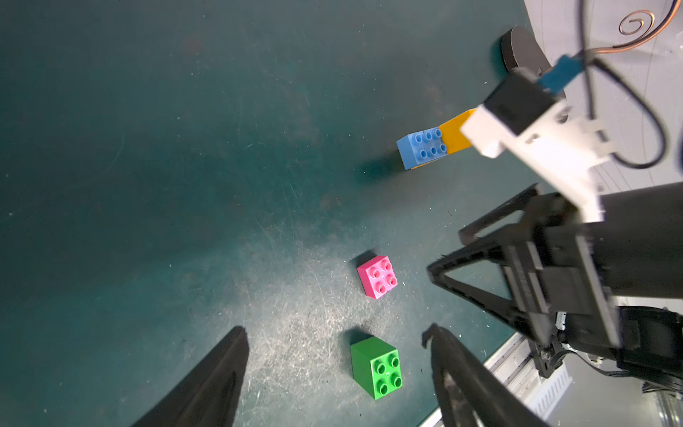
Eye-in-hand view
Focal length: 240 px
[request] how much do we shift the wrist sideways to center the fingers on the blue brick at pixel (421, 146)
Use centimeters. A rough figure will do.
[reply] right: 9 centimeters
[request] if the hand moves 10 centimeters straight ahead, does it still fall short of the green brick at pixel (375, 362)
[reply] nope
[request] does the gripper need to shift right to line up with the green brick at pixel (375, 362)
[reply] yep
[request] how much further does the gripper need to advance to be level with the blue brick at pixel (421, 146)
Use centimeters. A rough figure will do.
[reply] about 19 centimeters
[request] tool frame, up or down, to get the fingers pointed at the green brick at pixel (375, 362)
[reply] down
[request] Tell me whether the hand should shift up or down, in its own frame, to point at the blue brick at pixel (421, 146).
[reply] up
